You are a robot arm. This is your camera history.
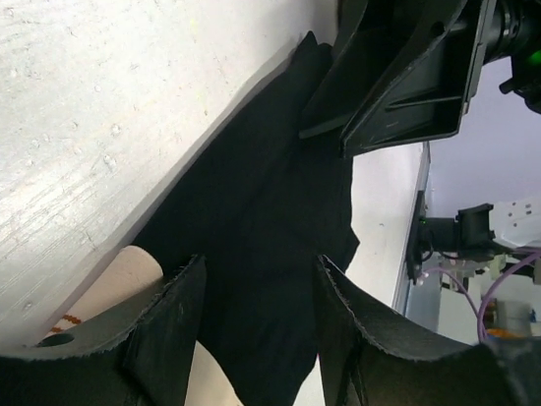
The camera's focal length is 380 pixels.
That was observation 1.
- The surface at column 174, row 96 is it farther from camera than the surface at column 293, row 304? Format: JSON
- {"estimate": false}
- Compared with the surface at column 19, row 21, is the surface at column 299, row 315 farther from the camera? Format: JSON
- {"estimate": true}
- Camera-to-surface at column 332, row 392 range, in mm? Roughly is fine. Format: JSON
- {"estimate_mm": 96}
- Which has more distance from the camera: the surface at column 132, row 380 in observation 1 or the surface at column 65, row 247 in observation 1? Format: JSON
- {"estimate": "surface at column 65, row 247 in observation 1"}
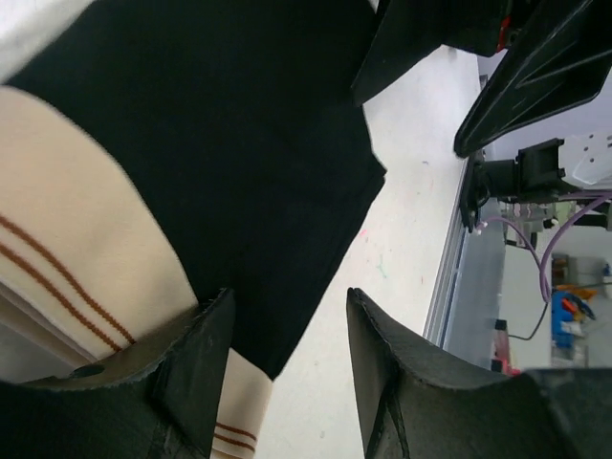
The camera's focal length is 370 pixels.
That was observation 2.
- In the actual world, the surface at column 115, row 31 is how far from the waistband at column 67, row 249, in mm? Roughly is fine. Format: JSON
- {"estimate_mm": 67}
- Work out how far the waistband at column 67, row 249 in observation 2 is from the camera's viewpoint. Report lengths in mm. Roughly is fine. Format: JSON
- {"estimate_mm": 90}
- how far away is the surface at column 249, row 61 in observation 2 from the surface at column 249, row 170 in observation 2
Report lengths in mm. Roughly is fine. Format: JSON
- {"estimate_mm": 48}
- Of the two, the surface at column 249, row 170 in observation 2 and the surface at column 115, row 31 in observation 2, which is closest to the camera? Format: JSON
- {"estimate": "surface at column 115, row 31 in observation 2"}
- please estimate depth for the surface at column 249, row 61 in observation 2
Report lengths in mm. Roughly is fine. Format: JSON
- {"estimate_mm": 162}
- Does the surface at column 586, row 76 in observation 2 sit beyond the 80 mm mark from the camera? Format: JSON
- {"estimate": true}
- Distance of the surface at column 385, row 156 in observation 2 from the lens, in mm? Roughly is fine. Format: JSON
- {"estimate_mm": 314}
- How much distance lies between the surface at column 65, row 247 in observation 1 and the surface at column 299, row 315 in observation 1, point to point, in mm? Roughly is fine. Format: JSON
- {"estimate_mm": 151}
